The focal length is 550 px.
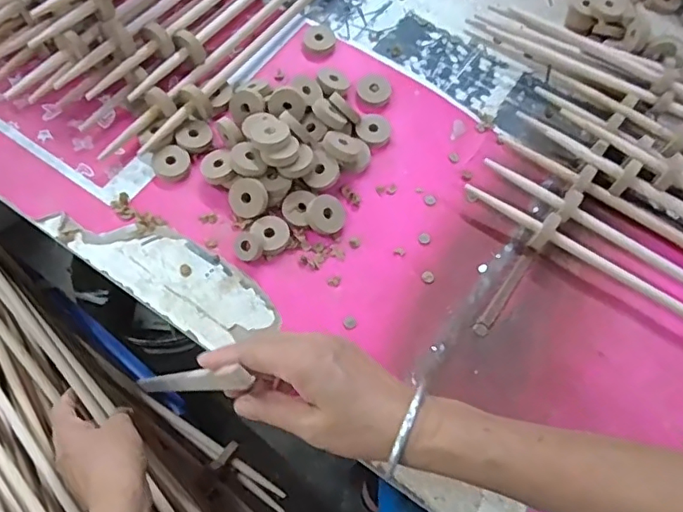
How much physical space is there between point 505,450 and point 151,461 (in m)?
0.333

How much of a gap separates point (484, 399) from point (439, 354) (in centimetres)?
4.9

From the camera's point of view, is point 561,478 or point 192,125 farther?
point 192,125

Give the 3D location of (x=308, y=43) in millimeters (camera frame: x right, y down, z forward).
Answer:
(-35, -223, 584)

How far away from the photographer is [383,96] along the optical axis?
1.847ft

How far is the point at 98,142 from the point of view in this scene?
518mm

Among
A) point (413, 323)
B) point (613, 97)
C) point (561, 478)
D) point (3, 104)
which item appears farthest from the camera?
point (613, 97)

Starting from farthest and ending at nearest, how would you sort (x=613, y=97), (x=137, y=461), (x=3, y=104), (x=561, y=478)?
(x=613, y=97) > (x=3, y=104) > (x=137, y=461) > (x=561, y=478)

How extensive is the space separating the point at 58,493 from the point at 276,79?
45.0cm

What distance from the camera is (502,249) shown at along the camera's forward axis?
1.685 feet

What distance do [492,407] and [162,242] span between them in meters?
0.313

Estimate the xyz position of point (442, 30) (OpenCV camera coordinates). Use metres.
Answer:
(0.113, -0.254, 0.632)

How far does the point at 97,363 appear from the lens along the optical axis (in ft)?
2.119

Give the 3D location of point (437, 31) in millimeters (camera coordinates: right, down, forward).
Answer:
(107, -252, 629)

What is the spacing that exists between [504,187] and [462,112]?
3.85 inches

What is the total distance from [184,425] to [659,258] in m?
0.527

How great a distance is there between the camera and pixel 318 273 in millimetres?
484

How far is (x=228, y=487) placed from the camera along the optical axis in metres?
0.596

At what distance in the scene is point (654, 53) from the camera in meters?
0.609

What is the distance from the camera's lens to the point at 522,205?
538mm

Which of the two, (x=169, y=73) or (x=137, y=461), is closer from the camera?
(x=137, y=461)

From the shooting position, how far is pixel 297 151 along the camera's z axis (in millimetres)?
497

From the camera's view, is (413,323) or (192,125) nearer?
(413,323)
